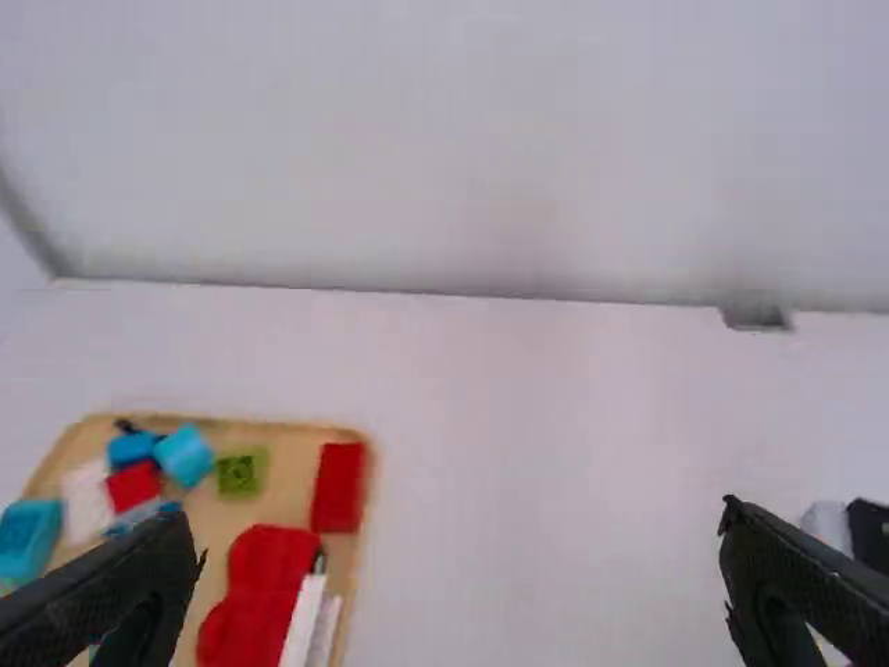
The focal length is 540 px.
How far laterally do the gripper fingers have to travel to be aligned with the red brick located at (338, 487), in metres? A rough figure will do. Roughly 0.09 metres left.
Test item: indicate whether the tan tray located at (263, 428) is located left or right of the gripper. Looks like left.
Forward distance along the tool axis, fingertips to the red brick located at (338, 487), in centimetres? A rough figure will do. Estimated 24 centimetres.
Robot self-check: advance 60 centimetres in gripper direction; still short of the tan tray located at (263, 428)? no
